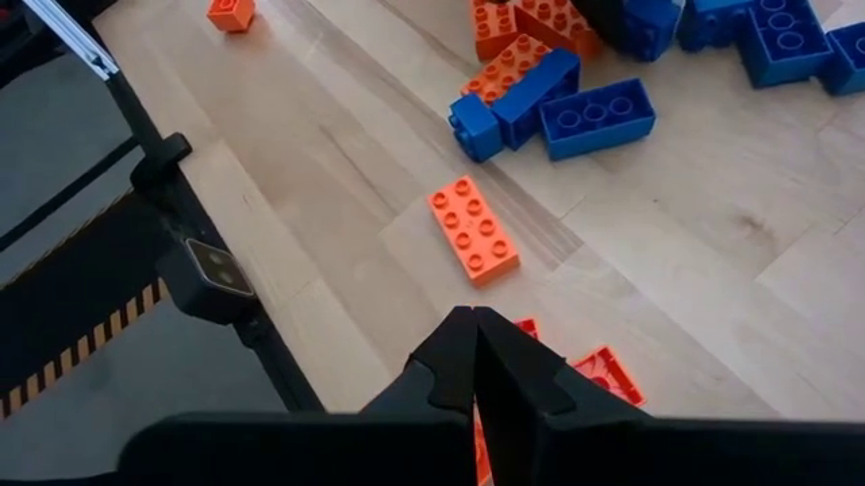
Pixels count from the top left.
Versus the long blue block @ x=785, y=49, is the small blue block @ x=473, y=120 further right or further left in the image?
Left.
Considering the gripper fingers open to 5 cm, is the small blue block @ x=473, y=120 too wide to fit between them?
No.
